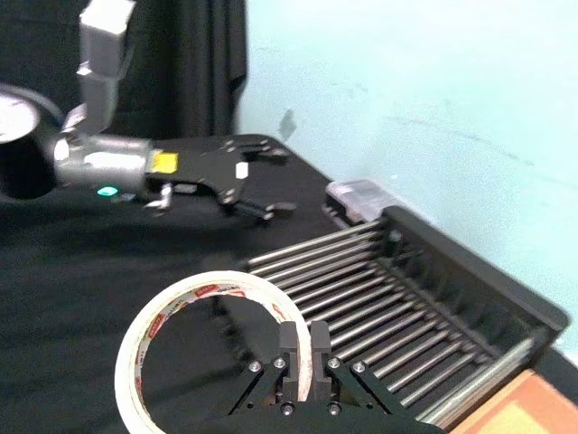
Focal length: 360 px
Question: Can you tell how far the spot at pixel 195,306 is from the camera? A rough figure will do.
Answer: Approximately 39 cm.

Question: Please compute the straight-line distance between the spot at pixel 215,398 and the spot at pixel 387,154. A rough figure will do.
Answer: Approximately 44 cm.

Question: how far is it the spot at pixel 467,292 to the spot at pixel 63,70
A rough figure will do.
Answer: Approximately 107 cm.

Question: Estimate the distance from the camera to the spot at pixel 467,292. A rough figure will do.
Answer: Approximately 37 cm.

